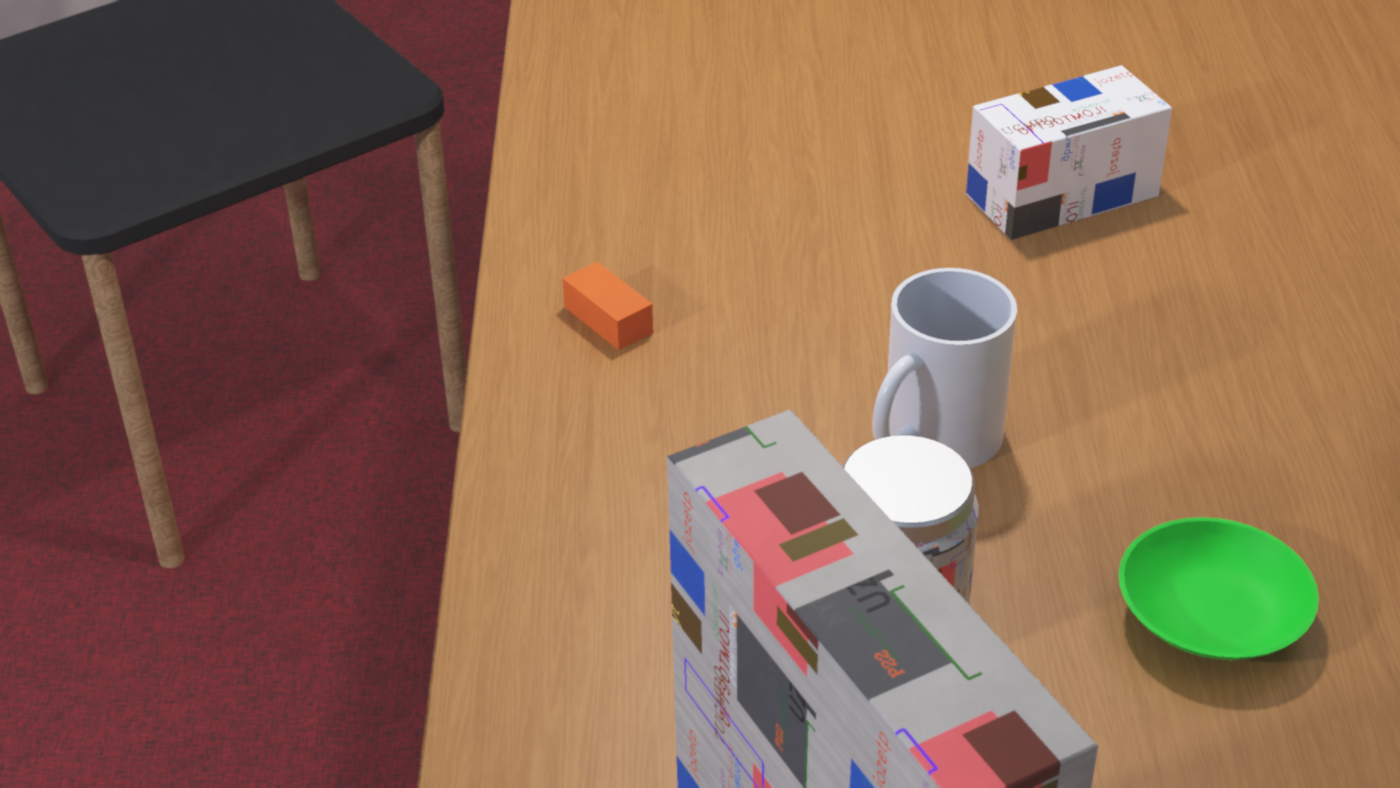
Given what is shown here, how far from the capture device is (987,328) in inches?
50.51

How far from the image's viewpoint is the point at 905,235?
4.813ft

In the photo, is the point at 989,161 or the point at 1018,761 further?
the point at 989,161

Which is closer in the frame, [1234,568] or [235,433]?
[1234,568]

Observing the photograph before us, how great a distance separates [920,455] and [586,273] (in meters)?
0.357

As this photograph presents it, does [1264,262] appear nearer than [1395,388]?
No

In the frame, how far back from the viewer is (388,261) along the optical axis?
9.081 feet

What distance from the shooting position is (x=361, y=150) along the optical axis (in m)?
2.177

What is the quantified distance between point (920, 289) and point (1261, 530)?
0.247 m

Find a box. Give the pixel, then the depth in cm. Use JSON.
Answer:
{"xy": [1067, 151], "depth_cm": 143.2}

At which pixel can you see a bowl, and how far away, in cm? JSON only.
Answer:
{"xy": [1218, 588], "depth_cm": 119.3}

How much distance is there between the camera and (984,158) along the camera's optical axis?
4.796 feet

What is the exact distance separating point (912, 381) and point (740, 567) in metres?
0.483

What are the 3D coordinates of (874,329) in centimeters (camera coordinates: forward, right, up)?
(138.6, 11.6, 4.3)

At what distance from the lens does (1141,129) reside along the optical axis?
1450mm

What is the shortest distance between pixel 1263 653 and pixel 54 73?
1593mm

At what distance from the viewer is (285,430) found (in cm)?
250.9

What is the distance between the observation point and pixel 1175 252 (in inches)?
56.98

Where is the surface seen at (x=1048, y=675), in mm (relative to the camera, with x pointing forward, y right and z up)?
(1150, 192, -155)
